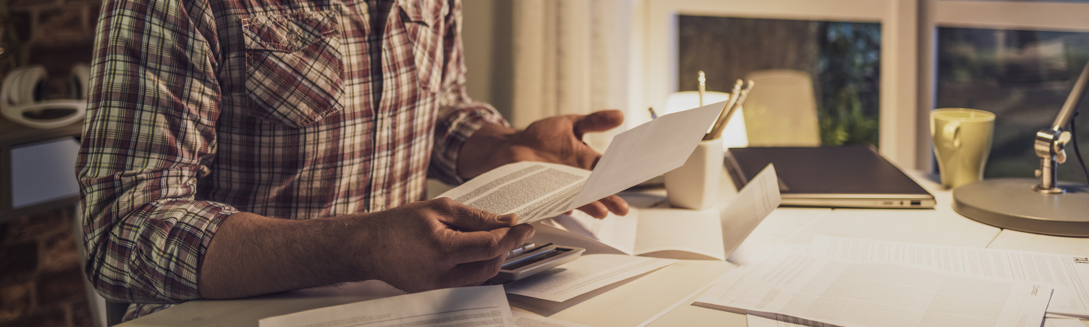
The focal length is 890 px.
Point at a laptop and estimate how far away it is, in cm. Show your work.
Location: (832, 176)
Edges: (725, 159), (932, 196)
Span in pixels = √((932 − 725)² + (196 − 159)²) = 210 px
Real span ≈ 29.0 cm
Distance = focal length × real span / span in pixels = 890 × 29.0 / 210 = 122.9 cm
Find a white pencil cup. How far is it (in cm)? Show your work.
Location: (696, 177)
Edges: (678, 206), (721, 137)
Span in pixels = √((721 − 678)² + (206 − 137)²) = 81 px
Real span ≈ 10.4 cm
Distance = focal length × real span / span in pixels = 890 × 10.4 / 81 = 114.3 cm
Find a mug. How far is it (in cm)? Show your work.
Location: (961, 143)
Edges: (959, 185), (961, 108)
Span in pixels = √((961 − 959)² + (185 − 108)²) = 77 px
Real span ≈ 10.4 cm
Distance = focal length × real span / span in pixels = 890 × 10.4 / 77 = 120.2 cm
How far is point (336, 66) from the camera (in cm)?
110.2
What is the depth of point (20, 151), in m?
1.607
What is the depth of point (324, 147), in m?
1.110
